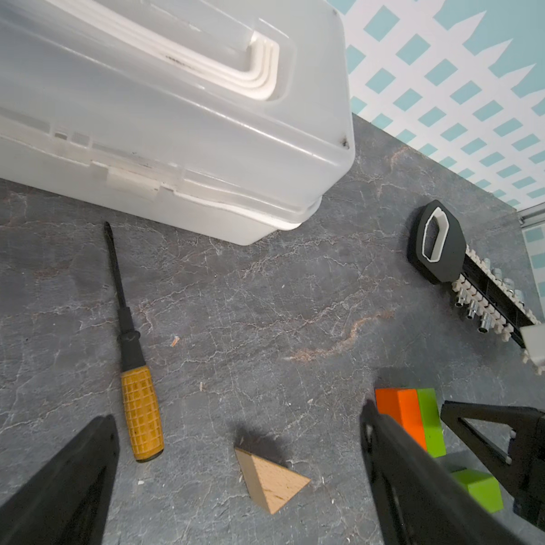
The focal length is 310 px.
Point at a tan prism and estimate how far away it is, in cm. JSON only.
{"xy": [273, 479], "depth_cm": 22.1}
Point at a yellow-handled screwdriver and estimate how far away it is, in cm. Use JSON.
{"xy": [140, 410], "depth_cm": 20.1}
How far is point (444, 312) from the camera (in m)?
0.429
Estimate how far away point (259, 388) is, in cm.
26.7
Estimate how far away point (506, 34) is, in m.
0.377
